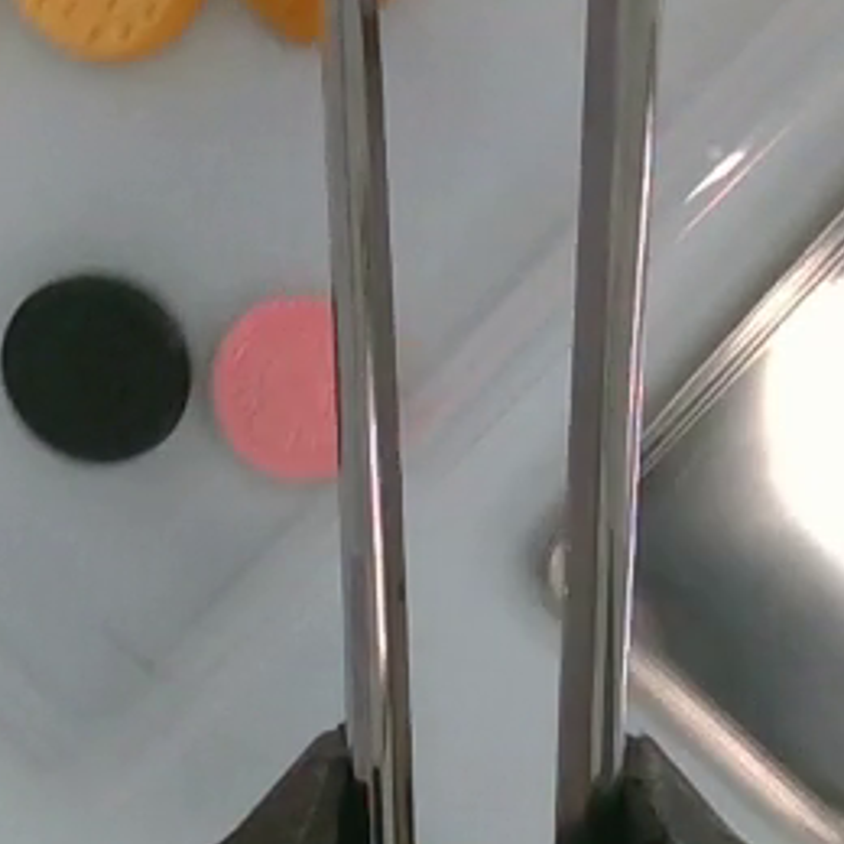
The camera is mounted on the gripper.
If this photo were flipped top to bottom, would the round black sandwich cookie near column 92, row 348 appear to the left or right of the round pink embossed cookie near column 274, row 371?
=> left
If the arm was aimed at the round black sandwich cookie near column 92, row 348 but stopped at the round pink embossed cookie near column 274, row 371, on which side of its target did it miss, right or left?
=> right
